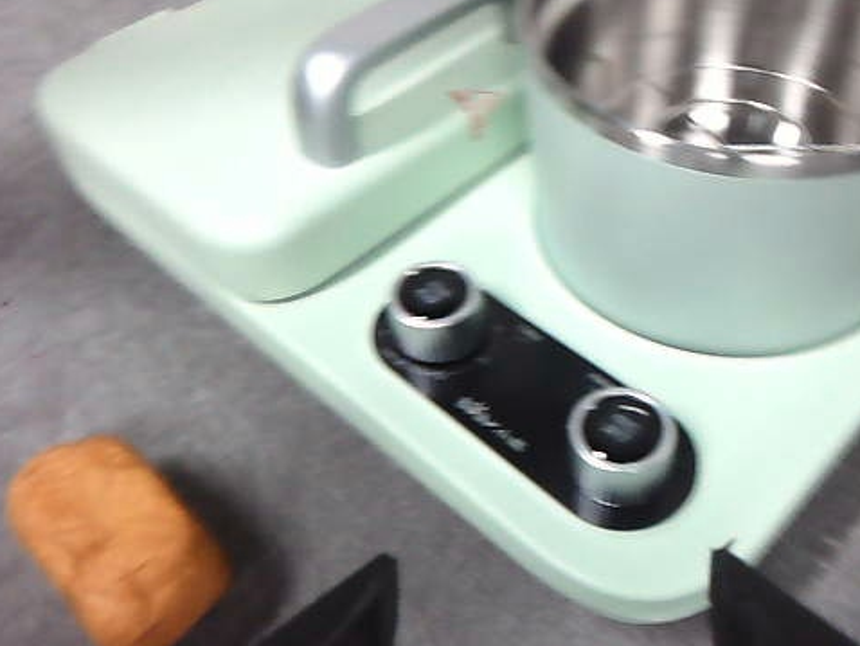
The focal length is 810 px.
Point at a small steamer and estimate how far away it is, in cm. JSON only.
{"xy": [754, 153], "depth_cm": 22.7}
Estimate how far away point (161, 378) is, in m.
0.359
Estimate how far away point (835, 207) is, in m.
0.239
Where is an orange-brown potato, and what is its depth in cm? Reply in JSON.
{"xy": [117, 544], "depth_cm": 26.0}
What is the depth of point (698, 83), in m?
0.334
